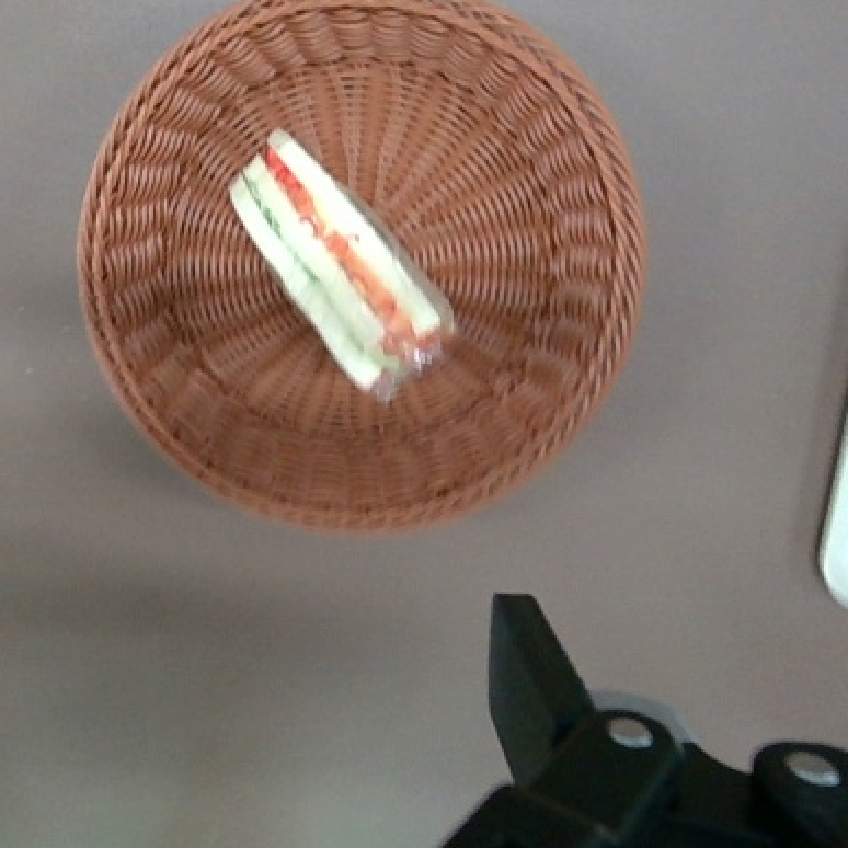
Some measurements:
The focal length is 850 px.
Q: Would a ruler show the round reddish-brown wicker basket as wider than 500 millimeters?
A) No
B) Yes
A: A
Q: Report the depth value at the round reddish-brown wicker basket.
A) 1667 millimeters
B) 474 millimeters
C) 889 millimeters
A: B
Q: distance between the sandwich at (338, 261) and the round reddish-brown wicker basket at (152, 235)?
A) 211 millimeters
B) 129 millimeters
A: B
